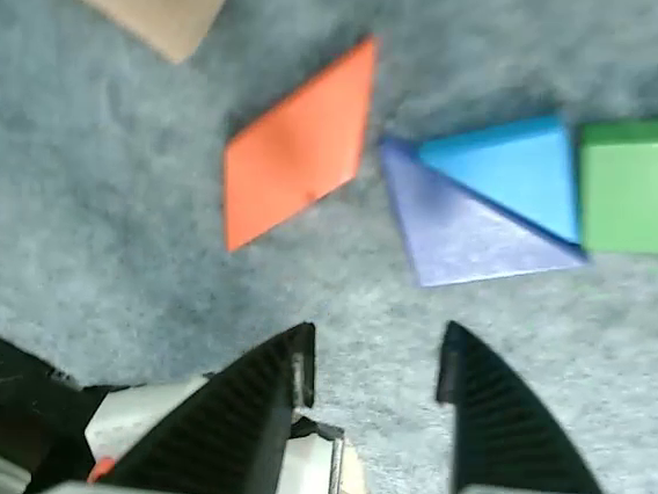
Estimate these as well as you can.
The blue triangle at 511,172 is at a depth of 12.6 centimetres.
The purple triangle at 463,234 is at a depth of 13.9 centimetres.
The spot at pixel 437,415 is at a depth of 19.7 centimetres.
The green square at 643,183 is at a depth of 11.9 centimetres.
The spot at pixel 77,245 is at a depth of 17.6 centimetres.
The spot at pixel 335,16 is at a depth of 12.2 centimetres.
